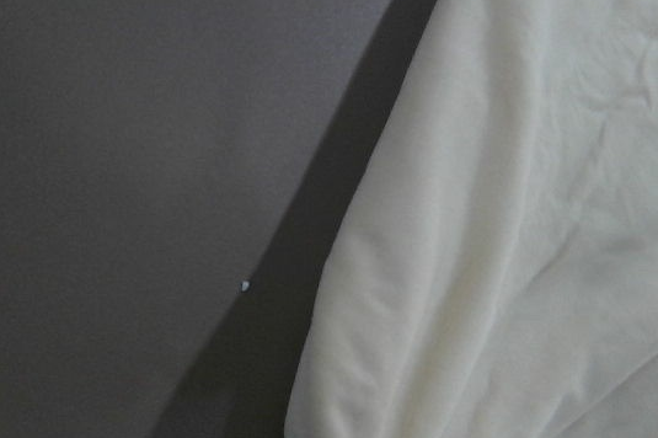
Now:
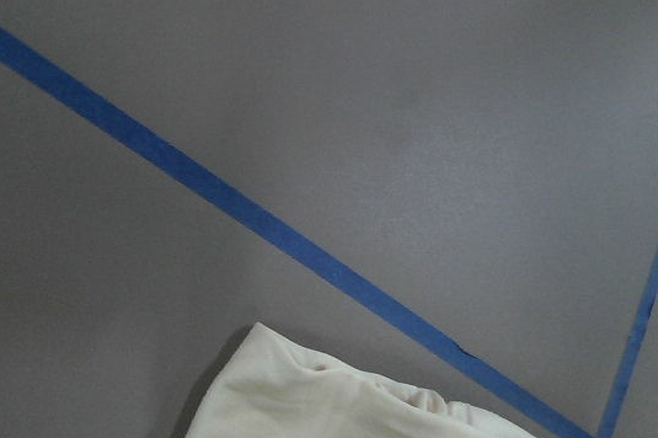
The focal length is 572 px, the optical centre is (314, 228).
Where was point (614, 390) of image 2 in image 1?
out of view
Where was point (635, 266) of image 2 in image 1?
out of view
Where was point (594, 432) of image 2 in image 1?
out of view
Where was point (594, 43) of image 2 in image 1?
out of view
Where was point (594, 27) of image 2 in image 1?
out of view
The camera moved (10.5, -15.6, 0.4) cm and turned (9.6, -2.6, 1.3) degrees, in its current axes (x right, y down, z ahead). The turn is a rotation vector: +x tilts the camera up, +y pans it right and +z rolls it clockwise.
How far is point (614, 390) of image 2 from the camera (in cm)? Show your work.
Same point in image 1: out of view, so can't triangulate
Depth by eye ≈ 28.9 cm
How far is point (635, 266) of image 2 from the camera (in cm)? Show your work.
Same point in image 1: out of view, so can't triangulate
Depth by eye ≈ 30.5 cm
